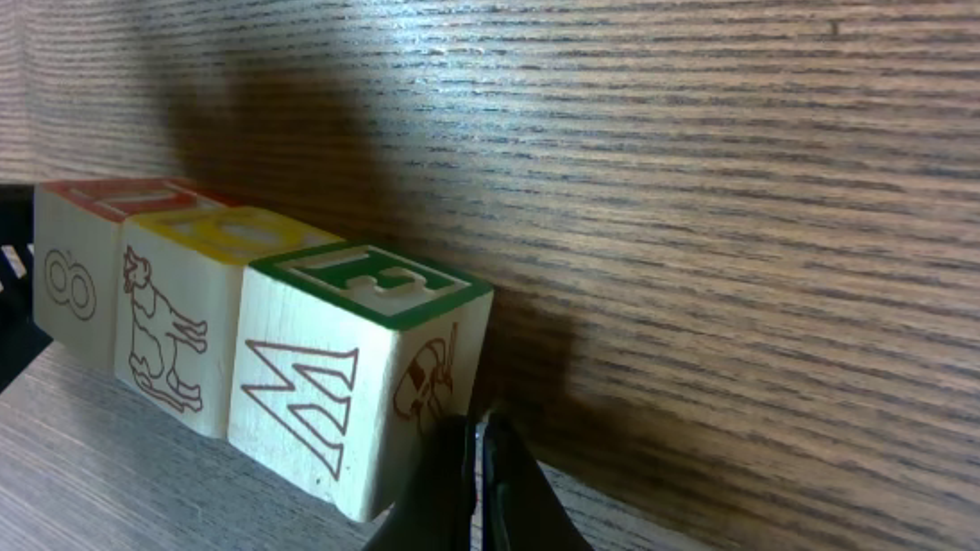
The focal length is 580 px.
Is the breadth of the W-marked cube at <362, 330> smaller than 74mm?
Yes

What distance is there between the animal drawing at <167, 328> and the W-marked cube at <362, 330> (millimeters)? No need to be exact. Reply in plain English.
It comes to 38mm.

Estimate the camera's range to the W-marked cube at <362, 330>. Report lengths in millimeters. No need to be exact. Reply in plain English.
About 74mm from the camera.

